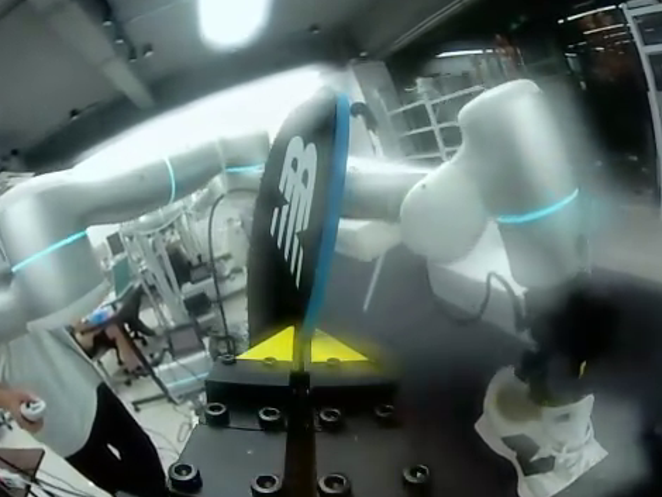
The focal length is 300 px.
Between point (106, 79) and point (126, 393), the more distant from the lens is point (106, 79).
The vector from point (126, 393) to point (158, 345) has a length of 2.6 ft.
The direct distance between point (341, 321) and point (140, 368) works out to 7.7 ft.
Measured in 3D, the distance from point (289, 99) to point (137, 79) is 8.0 ft.
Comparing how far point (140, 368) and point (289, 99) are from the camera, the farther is point (289, 99).
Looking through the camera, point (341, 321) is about 2.7 ft away.
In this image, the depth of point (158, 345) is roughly 8.7 ft.
